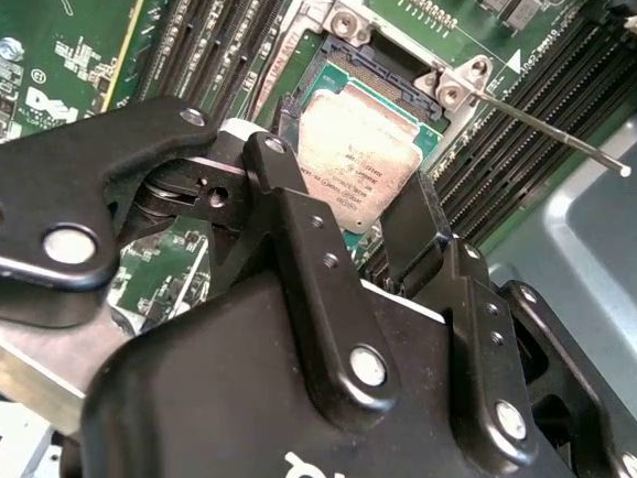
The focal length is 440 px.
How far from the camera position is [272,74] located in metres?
0.160

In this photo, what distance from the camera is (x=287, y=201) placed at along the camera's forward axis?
91mm

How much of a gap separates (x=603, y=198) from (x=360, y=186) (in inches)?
3.92

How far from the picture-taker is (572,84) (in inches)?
6.30

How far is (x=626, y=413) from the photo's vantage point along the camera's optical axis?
9.8 cm

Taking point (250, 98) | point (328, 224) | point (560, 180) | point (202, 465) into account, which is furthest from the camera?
point (560, 180)

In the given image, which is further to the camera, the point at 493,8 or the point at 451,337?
the point at 493,8

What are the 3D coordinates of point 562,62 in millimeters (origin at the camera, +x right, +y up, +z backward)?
(89, 65, -156)

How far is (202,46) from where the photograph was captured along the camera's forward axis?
0.502 feet

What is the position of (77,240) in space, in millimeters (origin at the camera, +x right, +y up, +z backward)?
(-35, 0, -63)

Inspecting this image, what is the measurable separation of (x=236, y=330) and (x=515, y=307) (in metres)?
0.084

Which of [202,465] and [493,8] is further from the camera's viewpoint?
[493,8]

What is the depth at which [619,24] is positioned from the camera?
140mm

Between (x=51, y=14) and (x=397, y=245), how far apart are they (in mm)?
145

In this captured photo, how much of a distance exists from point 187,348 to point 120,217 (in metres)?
0.041

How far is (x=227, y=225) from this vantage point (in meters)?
0.114

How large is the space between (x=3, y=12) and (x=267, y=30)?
0.092 meters

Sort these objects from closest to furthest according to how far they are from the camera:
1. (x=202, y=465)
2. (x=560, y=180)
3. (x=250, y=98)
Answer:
(x=202, y=465) < (x=250, y=98) < (x=560, y=180)

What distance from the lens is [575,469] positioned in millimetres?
90

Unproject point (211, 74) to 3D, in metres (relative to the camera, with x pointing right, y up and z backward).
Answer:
(-0.039, 0.060, -0.159)

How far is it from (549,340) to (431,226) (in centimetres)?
4.5

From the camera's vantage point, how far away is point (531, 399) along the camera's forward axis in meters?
0.110

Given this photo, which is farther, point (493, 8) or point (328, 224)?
point (493, 8)
